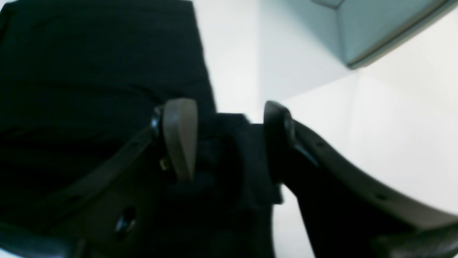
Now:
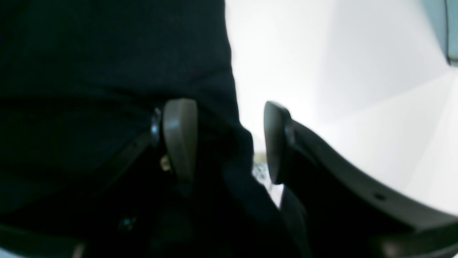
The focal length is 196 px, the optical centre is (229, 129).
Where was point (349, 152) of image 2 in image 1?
hidden
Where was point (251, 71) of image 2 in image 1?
[214, 73]
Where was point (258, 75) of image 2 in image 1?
[219, 75]
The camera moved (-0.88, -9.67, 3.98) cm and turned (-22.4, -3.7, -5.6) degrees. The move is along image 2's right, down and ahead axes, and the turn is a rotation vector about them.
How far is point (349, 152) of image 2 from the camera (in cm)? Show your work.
In image 1: hidden, so can't triangulate
Estimated depth ≈ 15.8 cm
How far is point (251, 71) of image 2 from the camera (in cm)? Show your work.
In image 1: (214, 73)
Lens distortion: small
With the camera's turn undone = (214, 73) rotated by (22.4, 3.7, 5.6) degrees = (236, -27)
Shift in y = -27 - 71 = -98 px
Pixels from centre = -27 - 129 = -156 px
Depth = (focal length × move down - pixels from centre × move ahead) / shift = (196 × (-9.67) - (-156) × 3.98) / (-98) = (-1895.32 - (-620.88)) / (-98) = -1274.44 / (-98) = 13.0 cm
